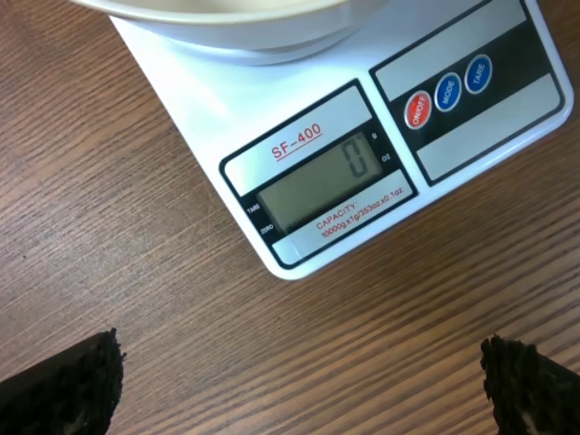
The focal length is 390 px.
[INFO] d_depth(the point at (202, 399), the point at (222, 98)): 4 cm
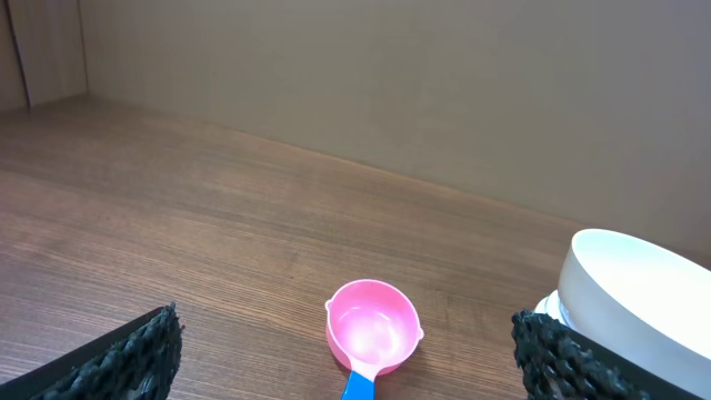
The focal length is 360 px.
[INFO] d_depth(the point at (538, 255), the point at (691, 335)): 16 cm
